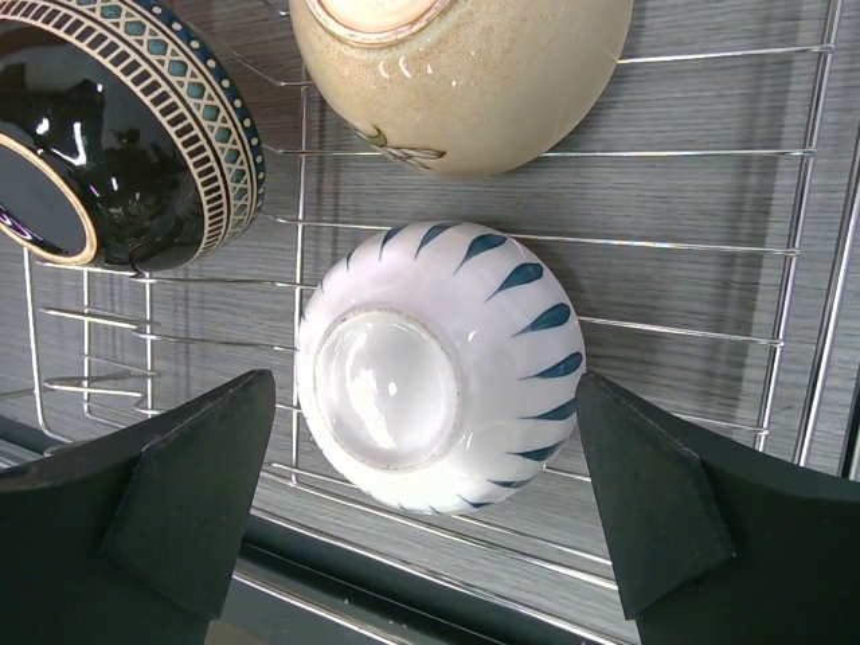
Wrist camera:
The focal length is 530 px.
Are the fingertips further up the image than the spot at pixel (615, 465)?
Yes
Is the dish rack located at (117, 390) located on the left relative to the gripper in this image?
Yes
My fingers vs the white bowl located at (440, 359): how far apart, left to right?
0.5 centimetres right
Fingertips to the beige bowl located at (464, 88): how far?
8.7 centimetres
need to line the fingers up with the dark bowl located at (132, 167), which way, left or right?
Left
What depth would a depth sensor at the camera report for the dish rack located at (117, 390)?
35.0 centimetres
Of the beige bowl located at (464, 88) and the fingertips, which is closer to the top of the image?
The beige bowl located at (464, 88)
